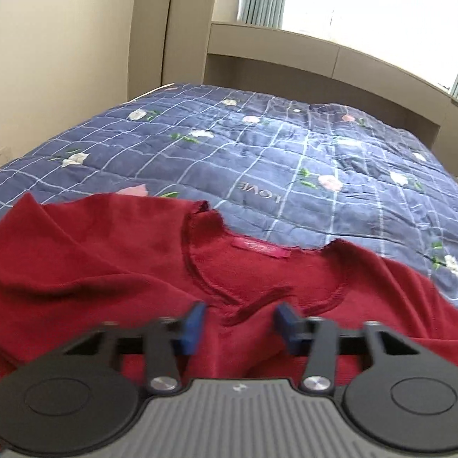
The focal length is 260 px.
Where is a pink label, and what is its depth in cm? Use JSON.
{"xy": [261, 248], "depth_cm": 26.1}
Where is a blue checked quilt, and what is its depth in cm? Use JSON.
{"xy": [309, 159], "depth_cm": 46.1}
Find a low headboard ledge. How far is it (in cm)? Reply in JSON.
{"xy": [309, 81], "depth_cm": 144.2}
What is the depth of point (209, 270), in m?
0.23
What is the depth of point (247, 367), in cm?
14.3
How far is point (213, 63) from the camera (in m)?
1.28
